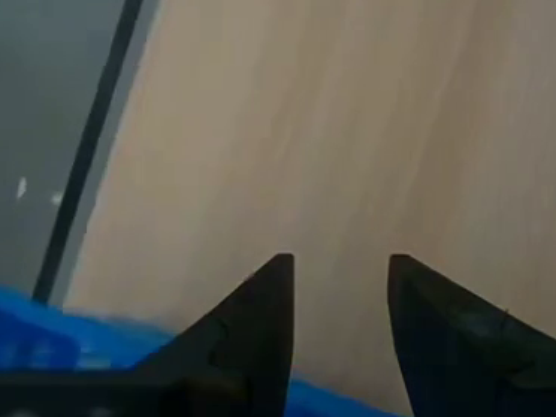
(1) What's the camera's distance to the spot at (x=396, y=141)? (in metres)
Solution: The camera is 0.184 metres from the spot at (x=396, y=141).
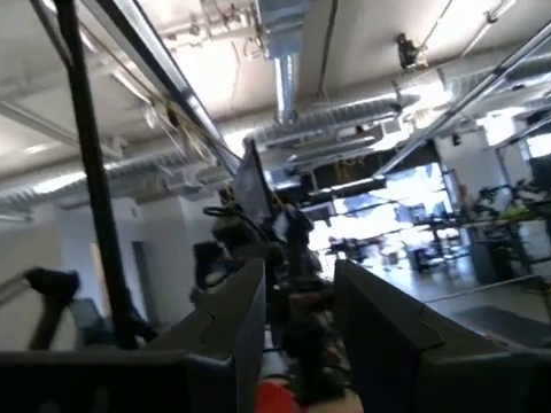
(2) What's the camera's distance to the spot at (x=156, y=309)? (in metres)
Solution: The camera is 5.114 metres from the spot at (x=156, y=309).
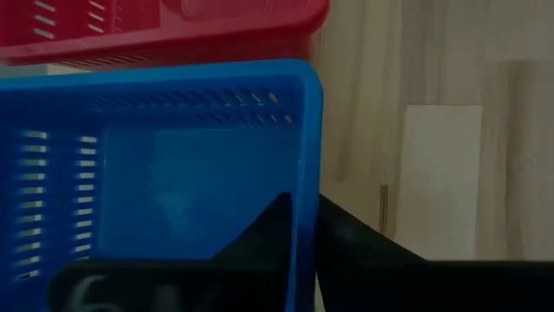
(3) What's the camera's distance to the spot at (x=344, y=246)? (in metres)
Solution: The camera is 0.068 metres from the spot at (x=344, y=246).
